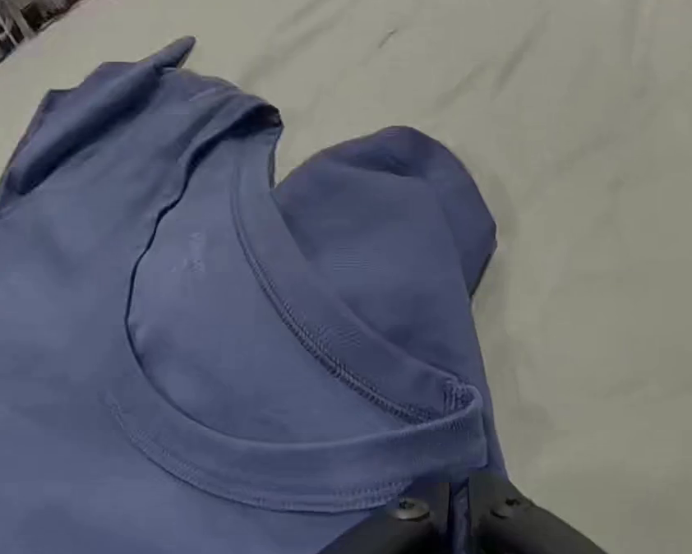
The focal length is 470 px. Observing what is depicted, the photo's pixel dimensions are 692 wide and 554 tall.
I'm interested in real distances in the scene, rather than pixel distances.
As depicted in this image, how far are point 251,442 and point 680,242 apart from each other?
18.5 centimetres

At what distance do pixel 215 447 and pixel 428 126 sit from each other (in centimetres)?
17.2

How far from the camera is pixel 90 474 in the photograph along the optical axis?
8.41 inches

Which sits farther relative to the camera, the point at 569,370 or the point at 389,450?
the point at 389,450

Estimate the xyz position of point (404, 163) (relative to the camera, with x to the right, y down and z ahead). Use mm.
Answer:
(28, -57, 228)

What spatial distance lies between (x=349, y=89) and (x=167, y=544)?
0.801 feet

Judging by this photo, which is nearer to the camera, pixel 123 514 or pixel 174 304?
pixel 123 514

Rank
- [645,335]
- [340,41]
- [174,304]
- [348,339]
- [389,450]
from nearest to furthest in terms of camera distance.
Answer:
[645,335] → [389,450] → [348,339] → [174,304] → [340,41]

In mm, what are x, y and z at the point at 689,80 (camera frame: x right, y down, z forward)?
(164, -101, 173)

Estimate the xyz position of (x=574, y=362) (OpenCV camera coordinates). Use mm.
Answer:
(68, 26, 127)

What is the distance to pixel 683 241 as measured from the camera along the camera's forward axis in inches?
5.25

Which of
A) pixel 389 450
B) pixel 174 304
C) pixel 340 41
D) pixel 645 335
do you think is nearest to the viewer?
pixel 645 335

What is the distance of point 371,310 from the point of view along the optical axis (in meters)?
0.195

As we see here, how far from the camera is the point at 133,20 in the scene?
51.4 centimetres

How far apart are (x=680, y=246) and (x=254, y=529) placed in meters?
0.199

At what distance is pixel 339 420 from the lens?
0.183 m

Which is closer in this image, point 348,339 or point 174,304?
point 348,339

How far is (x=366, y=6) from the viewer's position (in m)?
0.307

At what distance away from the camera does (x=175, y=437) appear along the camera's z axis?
0.205 metres

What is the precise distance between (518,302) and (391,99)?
0.134 metres

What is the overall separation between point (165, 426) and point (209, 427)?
2.7 centimetres

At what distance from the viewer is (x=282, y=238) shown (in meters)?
0.229

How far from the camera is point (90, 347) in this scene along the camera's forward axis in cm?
25.5
